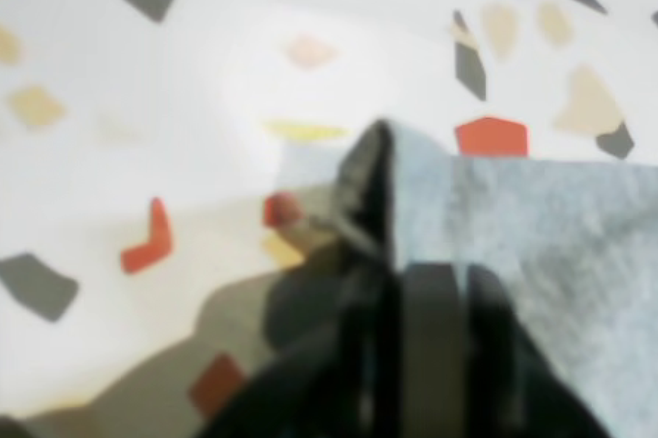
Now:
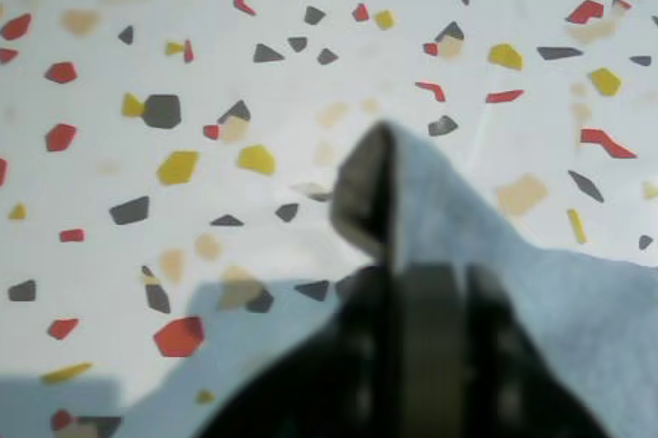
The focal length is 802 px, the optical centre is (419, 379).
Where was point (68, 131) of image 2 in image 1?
out of view
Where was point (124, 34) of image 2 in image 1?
out of view
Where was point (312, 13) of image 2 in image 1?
out of view
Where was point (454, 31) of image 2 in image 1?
out of view
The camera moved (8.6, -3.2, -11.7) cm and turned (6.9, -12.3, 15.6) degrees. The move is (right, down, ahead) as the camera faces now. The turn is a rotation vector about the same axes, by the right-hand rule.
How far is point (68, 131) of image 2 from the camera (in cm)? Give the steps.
Match in image 1: out of view, so can't triangulate
Depth ≈ 25.3 cm
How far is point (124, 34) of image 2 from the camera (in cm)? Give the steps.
Match in image 1: out of view, so can't triangulate
Depth ≈ 26.8 cm
